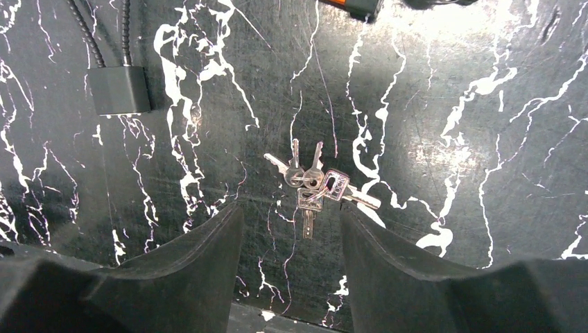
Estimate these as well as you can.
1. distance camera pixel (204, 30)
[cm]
roughly 18.9 centimetres
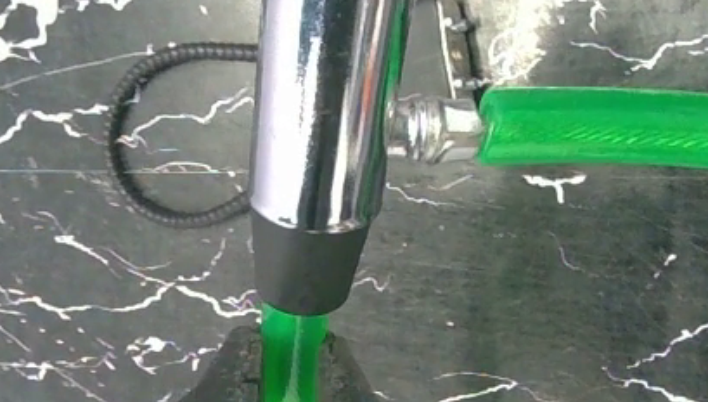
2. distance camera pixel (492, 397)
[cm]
roughly 23.3 centimetres
